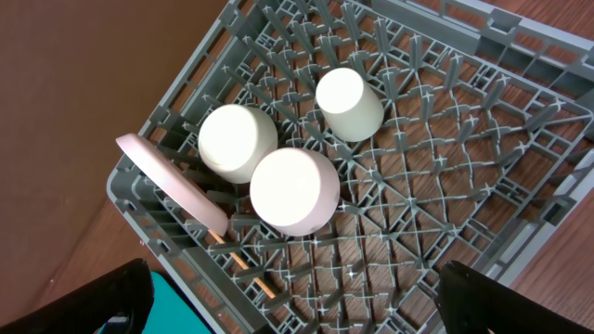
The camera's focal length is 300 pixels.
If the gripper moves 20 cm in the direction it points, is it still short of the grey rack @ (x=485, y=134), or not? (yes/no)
Yes.
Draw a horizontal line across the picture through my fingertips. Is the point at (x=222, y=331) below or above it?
The point at (x=222, y=331) appears below the fingertips in the picture.
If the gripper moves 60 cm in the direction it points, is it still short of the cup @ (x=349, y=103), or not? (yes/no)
No.
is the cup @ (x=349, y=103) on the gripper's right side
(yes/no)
Yes.
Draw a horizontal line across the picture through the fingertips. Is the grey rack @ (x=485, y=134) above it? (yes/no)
Yes.
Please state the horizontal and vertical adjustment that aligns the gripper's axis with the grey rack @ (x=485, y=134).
Go 23.6 cm to the right and 4.7 cm down.
